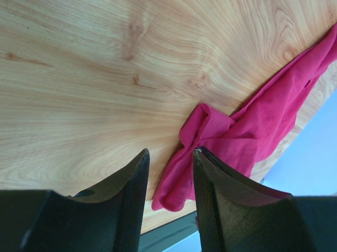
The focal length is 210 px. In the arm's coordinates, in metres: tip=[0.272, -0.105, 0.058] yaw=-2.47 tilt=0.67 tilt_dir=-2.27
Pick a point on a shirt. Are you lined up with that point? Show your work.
Shirt: pixel (182, 178)
Spot straight below the gripper: (134, 119)
Gap right in the image ≈ 0.045 m
Gap up in the image ≈ -0.111 m
Image right, in the arm's axes = (cos(yaw), sin(yaw)) = (cos(-2.47), sin(-2.47)) = (-0.783, -0.622)
Image up, in the arm's axes = (-sin(yaw), cos(yaw)) = (0.622, -0.783)
Move = gap right * image right + gap up * image up = 0.045 * (-0.783, -0.622) + (-0.111) * (0.622, -0.783) = (-0.104, 0.059) m
Goal = tip + move = (0.272, -0.105) + (-0.104, 0.059) = (0.168, -0.046) m
Distance to move = sqrt((-0.104)^2 + 0.059^2) = 0.120 m
Lined up (within 0.02 m)? 0.120 >= 0.02, so no
